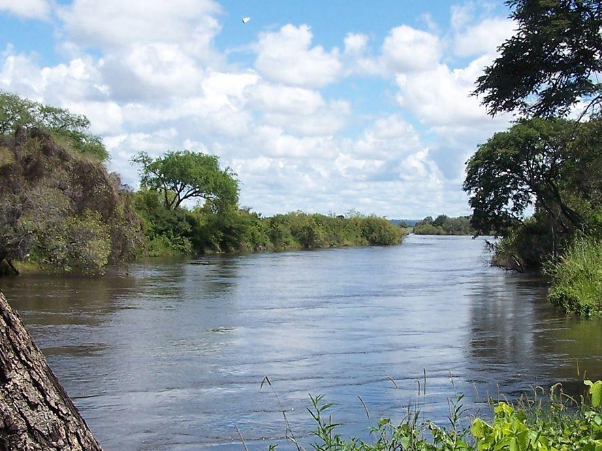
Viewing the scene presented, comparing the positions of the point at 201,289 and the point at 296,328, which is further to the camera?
the point at 201,289

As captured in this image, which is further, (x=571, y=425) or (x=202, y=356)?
(x=202, y=356)

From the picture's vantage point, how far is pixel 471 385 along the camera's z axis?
11469 mm

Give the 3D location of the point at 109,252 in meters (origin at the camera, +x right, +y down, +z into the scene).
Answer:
(-6.99, 1.02, 33.09)

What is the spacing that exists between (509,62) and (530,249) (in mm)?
30917

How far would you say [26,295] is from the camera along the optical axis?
24076mm

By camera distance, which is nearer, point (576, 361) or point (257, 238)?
point (576, 361)

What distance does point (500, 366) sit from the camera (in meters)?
13.1

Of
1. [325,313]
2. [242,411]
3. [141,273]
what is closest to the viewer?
[242,411]

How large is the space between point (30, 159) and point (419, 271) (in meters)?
18.0

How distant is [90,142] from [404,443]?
202 feet

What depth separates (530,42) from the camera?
10.9m

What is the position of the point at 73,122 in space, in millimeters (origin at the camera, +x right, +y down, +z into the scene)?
(-14828, -6661, 59723)

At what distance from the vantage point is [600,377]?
1166 cm

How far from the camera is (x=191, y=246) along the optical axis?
59.1m

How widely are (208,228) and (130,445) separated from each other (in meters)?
53.5

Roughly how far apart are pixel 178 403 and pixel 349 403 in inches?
84.9

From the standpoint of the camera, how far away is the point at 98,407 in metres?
10.6

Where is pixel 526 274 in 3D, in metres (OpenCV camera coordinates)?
(9.75, 2.12, 37.96)

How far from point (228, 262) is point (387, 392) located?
1455 inches

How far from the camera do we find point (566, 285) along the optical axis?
22.9m

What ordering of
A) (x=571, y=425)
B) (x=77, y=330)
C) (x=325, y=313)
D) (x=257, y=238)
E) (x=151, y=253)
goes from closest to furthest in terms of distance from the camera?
(x=571, y=425) < (x=77, y=330) < (x=325, y=313) < (x=151, y=253) < (x=257, y=238)

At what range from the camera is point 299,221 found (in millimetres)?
79224
